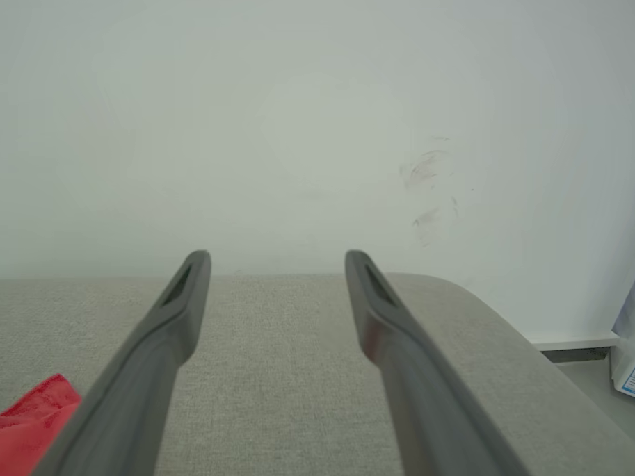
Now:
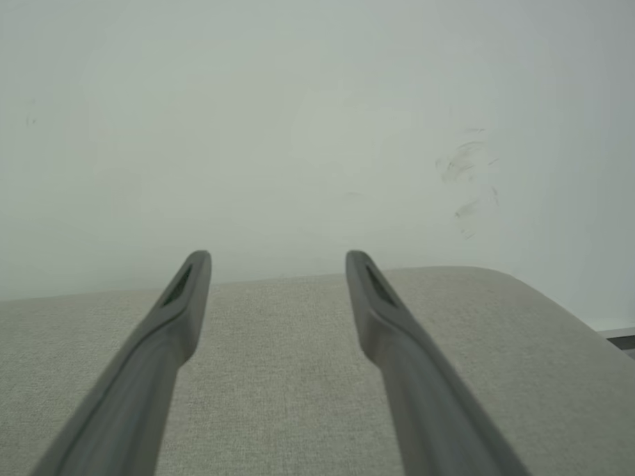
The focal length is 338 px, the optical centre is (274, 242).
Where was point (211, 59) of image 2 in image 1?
[175, 37]
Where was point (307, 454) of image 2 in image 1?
[228, 474]
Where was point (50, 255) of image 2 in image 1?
out of view
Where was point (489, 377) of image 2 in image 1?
hidden
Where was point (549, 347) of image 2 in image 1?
[490, 364]
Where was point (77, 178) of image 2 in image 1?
[20, 152]
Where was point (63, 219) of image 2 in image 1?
[3, 195]
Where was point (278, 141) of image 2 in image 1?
[242, 132]
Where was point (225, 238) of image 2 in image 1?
[180, 229]
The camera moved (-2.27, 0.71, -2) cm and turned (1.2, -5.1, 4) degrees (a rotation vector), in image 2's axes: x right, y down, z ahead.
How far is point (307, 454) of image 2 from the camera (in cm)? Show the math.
In image 1: (228, 474)
Lens distortion: small
Without the rotation = (228, 474) rotated by (-1.2, 5.1, -4) degrees = (275, 485)
Shift in x = 275 - 307 = -32 px
Pixels from centre = 275 - 274 = 1 px
Depth = (focal length * move right - pixels from centre * move ahead) / shift = (338 * (-2.27) - 1 * (-2)) / (-32) = (-767.26 - (-2)) / (-32) = -765.26 / (-32) = 23.9 cm
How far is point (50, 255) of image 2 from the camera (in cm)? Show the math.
In image 1: out of view, so can't triangulate
Depth by eye: about 65.8 cm
